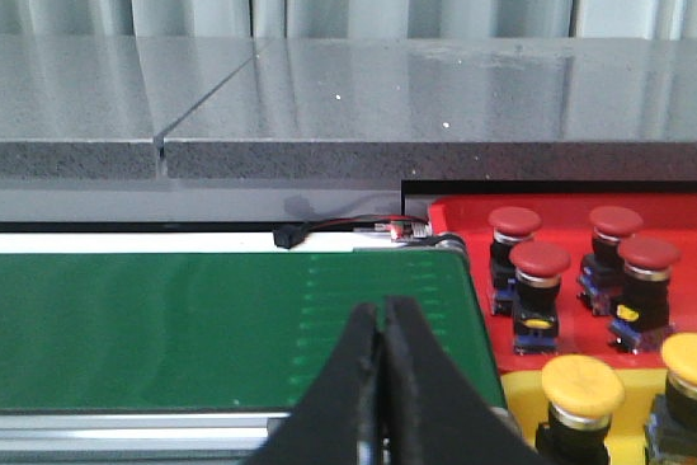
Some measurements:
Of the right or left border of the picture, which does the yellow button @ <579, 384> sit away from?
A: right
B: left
B
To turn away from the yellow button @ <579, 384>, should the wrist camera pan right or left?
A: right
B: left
B
